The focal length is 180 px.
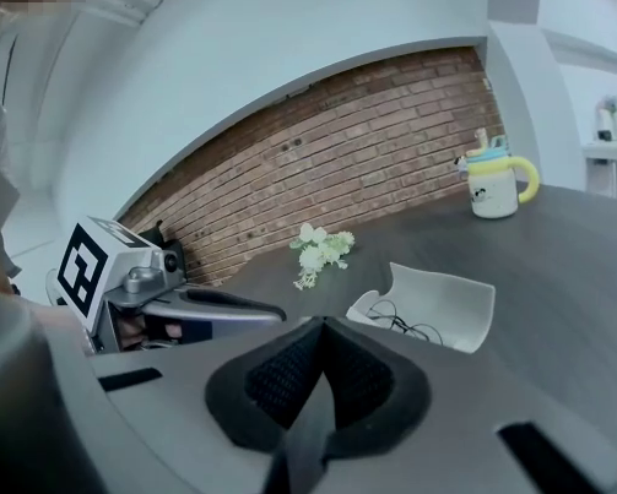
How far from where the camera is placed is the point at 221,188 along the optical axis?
978mm

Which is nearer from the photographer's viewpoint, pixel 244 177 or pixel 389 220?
pixel 389 220

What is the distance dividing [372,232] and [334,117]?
1.882 ft

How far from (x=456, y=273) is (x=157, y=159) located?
1.406m

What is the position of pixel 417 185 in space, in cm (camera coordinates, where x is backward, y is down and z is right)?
(-74.9, -28.1, 50.7)

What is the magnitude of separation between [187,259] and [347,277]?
1285 mm

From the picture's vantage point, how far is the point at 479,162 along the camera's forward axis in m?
0.296

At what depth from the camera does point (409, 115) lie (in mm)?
646

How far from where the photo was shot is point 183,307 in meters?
0.124

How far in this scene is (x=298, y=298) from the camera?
389mm

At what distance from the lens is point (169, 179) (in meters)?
1.041

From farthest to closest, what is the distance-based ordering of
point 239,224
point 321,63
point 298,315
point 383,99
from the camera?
1. point 239,224
2. point 383,99
3. point 321,63
4. point 298,315

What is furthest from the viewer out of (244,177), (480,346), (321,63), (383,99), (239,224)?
(239,224)

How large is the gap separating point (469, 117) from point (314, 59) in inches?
29.87

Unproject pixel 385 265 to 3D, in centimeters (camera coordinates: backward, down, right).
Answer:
(-36.8, 4.0, 16.0)

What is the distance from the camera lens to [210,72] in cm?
63.0

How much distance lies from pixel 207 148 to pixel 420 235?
1.120m

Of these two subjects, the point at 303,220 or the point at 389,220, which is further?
the point at 303,220

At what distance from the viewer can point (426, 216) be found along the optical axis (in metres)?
0.517

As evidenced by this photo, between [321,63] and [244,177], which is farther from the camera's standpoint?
[244,177]

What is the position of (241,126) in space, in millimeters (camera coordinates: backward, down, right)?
(-826, -615, -361)

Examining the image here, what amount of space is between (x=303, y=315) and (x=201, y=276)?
3.958 ft

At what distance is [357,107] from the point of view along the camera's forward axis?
68.5cm
